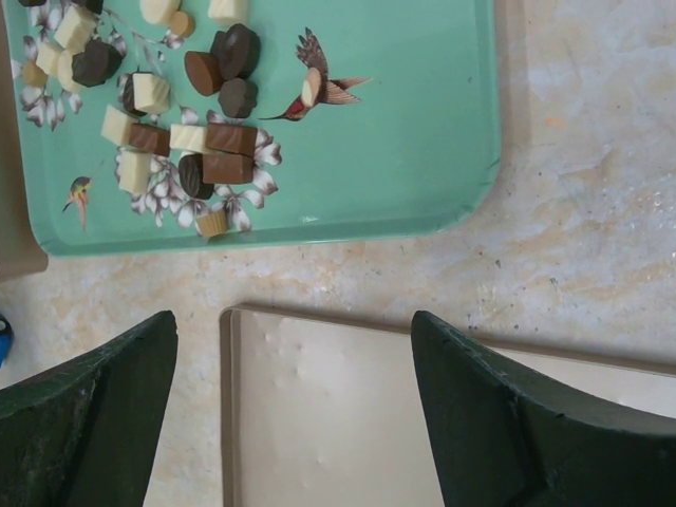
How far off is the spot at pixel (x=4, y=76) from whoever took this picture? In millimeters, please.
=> 449 mm
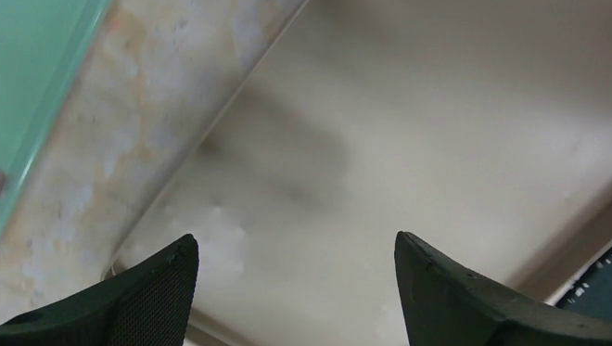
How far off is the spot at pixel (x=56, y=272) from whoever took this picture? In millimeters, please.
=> 193 mm
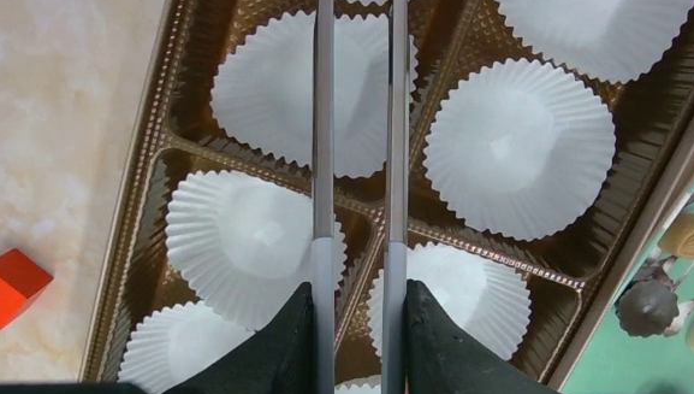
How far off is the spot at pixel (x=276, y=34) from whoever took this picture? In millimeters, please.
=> 208 mm
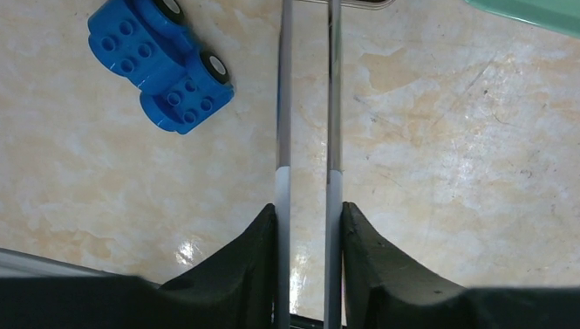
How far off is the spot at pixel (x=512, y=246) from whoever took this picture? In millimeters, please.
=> 300 mm
